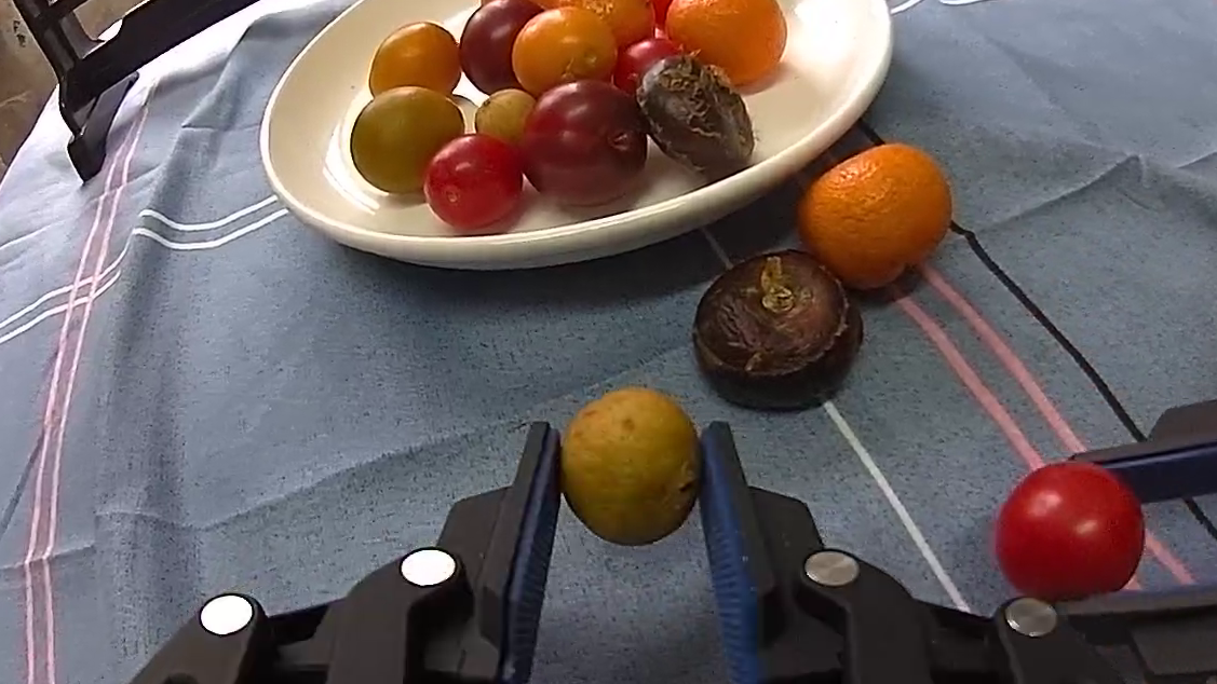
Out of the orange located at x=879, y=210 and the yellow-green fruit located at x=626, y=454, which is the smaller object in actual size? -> The yellow-green fruit.
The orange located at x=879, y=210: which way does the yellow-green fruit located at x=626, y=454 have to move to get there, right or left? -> Right.
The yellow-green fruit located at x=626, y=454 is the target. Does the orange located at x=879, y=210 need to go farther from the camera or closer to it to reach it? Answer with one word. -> Closer.
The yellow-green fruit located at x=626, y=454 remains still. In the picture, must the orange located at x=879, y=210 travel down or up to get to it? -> Down.
